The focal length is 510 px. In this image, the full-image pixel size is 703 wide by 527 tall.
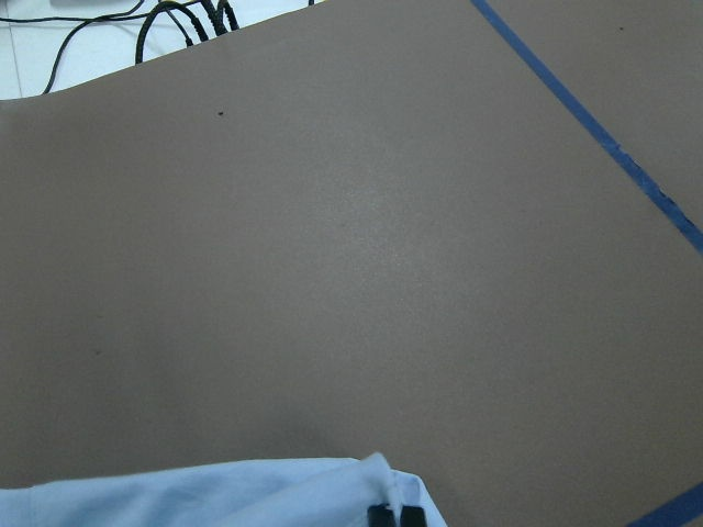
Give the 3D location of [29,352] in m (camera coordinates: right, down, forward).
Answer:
(-0.175, 0.049, 0.273)

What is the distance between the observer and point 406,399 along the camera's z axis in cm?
25.1

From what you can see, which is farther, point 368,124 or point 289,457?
point 368,124

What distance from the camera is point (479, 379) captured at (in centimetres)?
25.3

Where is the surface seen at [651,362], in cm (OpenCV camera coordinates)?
(14.9, 5.0, 25.2)

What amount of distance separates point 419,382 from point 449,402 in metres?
0.017

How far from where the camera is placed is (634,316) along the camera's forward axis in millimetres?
264

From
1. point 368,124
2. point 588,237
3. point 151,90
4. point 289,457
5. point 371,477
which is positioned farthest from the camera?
point 151,90

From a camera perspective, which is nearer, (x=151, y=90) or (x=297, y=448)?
(x=297, y=448)

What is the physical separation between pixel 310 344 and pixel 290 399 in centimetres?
3.0

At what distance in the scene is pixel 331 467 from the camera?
23.3 cm

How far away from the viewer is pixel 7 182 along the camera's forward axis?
0.331 m

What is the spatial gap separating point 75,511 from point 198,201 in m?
0.177

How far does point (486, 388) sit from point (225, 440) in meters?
0.130

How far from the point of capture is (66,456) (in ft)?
0.807

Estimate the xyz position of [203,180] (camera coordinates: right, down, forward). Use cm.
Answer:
(-9.5, -5.2, 32.4)

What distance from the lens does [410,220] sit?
301 mm

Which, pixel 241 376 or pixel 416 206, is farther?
pixel 416 206

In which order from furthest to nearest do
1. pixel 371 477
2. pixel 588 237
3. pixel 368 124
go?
pixel 368 124 > pixel 588 237 > pixel 371 477

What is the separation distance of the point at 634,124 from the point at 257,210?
0.246 m

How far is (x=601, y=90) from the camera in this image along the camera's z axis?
34.2 centimetres

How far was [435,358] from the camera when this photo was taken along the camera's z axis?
260mm

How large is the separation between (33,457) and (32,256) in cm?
11.9
